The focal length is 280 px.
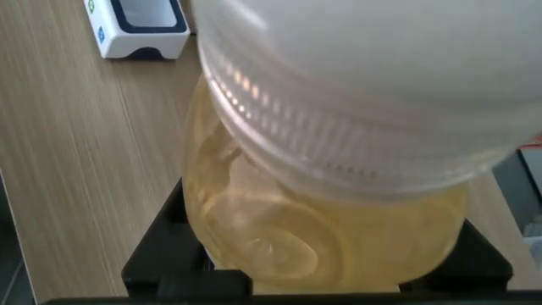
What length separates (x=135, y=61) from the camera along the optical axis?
0.40 meters

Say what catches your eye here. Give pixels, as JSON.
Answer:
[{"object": "scanner", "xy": [141, 24]}]

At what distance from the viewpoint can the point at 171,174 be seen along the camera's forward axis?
0.38 metres
